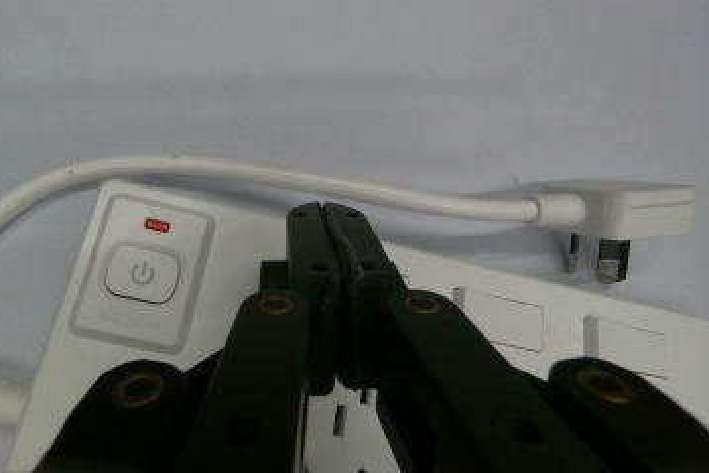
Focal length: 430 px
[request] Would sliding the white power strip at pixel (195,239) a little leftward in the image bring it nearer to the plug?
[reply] No.
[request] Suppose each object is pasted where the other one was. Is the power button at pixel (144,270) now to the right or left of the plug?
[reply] Right.
